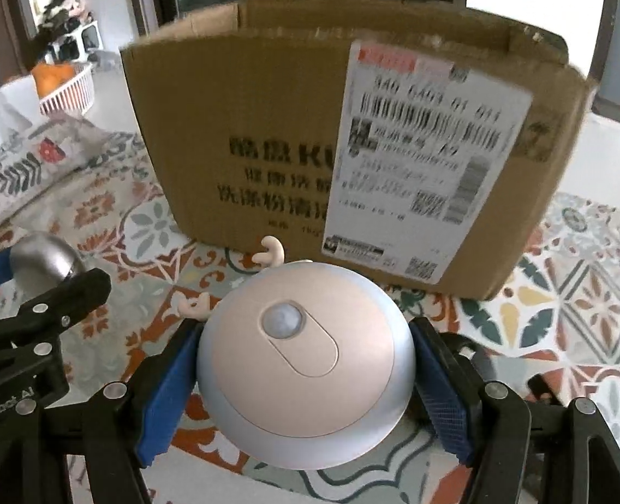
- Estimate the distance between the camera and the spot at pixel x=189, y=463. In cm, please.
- About 14.7 centimetres
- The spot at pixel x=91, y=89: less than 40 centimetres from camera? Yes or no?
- No
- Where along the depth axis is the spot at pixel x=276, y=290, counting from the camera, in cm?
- About 10.2 centimetres
